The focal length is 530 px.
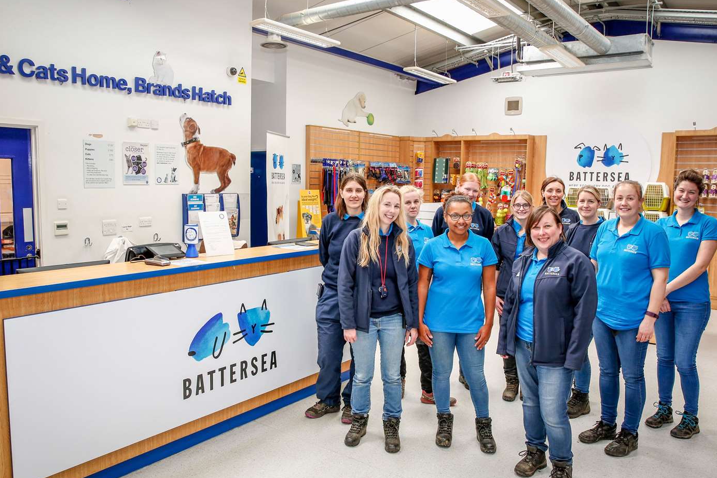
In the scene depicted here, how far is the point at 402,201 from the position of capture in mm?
3544

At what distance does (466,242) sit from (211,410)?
74.1 inches

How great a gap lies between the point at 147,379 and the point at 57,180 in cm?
293

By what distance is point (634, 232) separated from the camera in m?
3.15

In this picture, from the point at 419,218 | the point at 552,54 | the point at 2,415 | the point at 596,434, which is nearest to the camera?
the point at 2,415

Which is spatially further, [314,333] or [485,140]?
[485,140]

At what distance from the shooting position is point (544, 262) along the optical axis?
271cm

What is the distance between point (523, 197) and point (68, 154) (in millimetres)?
4167

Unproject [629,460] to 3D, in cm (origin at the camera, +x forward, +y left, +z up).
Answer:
(321, -162, -133)

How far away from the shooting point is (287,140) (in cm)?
724

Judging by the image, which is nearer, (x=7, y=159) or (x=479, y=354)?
(x=479, y=354)

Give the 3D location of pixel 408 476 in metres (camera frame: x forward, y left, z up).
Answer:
(2.96, -0.28, -1.32)

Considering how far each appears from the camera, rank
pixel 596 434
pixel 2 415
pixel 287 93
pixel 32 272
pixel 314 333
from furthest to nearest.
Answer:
1. pixel 287 93
2. pixel 314 333
3. pixel 596 434
4. pixel 32 272
5. pixel 2 415

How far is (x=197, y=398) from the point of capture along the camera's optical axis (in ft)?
10.5

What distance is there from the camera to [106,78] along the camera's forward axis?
524 centimetres

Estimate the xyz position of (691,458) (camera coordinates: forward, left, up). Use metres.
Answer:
(3.28, -2.03, -1.34)

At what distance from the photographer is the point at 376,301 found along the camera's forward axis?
3.11 m

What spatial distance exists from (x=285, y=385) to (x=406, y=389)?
3.41 feet

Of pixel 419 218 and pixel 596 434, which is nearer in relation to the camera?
pixel 596 434

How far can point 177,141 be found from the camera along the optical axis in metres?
5.99

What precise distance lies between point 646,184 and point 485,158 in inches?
107

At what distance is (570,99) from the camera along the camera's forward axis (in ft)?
29.0

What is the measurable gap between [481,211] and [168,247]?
2359mm
